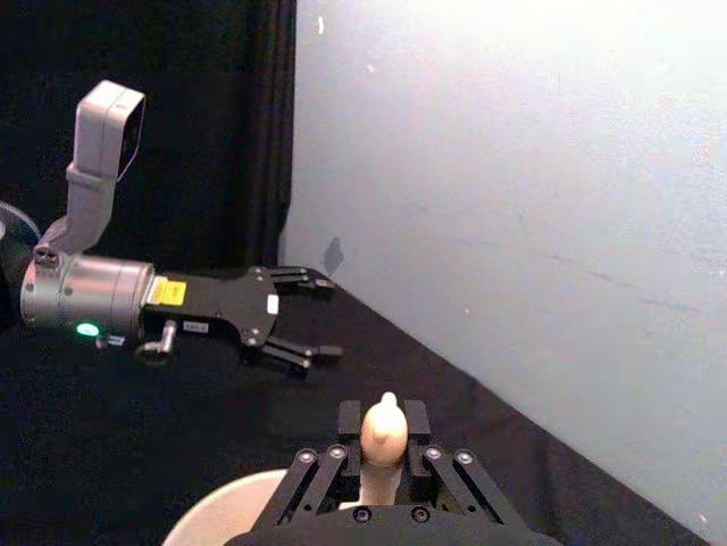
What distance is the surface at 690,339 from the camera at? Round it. 36 centimeters
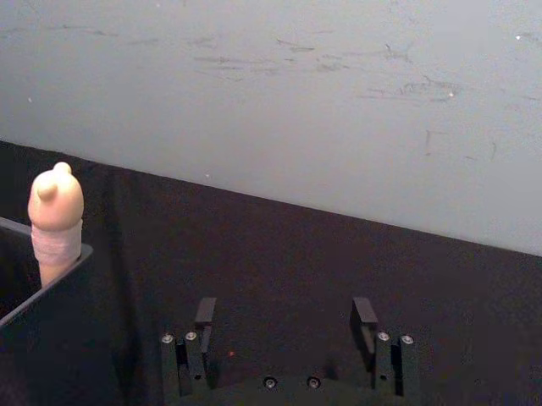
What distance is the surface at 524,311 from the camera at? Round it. 28 centimeters
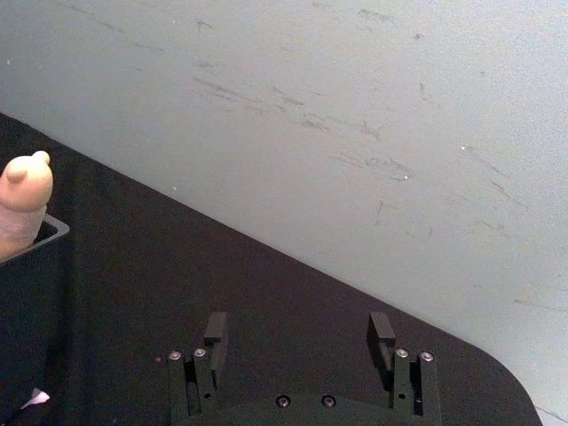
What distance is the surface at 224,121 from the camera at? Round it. 42 centimeters
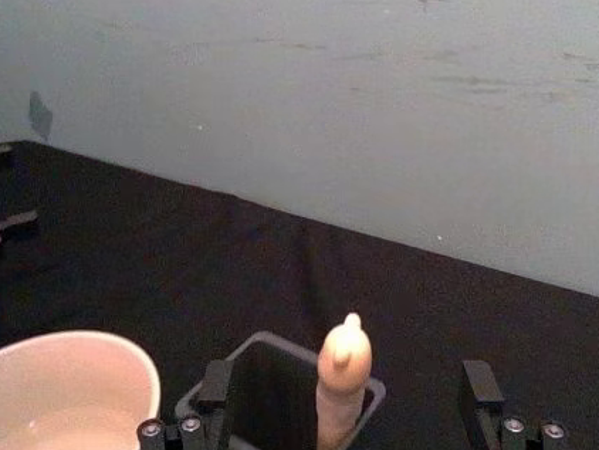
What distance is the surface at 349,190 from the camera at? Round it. 54 centimeters
